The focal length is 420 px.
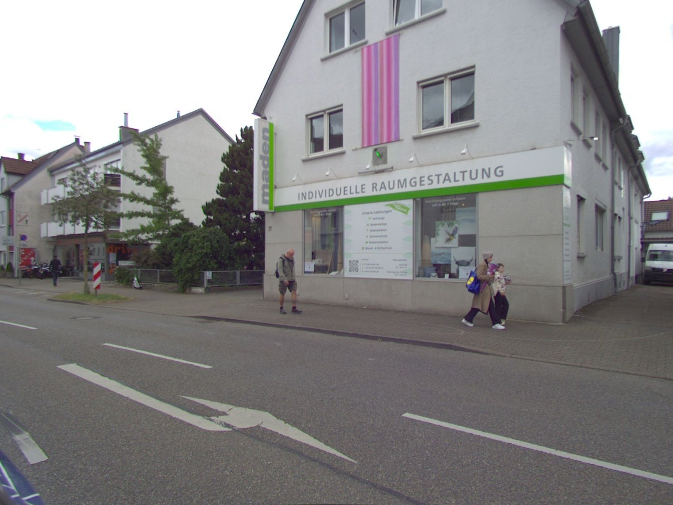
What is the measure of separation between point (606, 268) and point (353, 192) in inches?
377

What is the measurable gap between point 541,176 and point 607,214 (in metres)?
8.07

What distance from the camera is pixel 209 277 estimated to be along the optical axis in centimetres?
1795

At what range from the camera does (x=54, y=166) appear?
123 ft

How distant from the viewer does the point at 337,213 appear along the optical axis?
14.6 meters

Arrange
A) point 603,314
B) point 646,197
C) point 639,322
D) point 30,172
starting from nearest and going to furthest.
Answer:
point 639,322, point 603,314, point 646,197, point 30,172

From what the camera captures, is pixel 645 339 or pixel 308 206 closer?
pixel 645 339

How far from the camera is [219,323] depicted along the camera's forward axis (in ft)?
35.4

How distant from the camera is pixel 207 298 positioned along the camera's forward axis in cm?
1665

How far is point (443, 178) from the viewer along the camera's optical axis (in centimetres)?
1090

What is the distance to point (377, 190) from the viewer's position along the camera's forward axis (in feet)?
39.7

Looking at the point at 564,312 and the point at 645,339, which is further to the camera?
the point at 564,312

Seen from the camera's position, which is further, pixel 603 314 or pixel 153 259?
pixel 153 259

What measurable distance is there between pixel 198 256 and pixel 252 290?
2990 millimetres

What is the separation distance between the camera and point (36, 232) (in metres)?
36.4

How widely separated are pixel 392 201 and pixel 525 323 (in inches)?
183

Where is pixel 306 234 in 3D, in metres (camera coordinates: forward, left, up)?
(14.18, 1.03, 0.59)

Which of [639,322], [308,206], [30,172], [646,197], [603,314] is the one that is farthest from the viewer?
[30,172]

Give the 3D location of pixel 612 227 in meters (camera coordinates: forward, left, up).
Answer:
(16.12, -10.48, 0.92)

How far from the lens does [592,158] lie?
1262 centimetres

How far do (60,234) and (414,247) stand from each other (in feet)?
105

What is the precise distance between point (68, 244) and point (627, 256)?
39143 millimetres

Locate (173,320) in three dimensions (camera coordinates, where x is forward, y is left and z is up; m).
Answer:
(11.60, 4.53, -1.84)
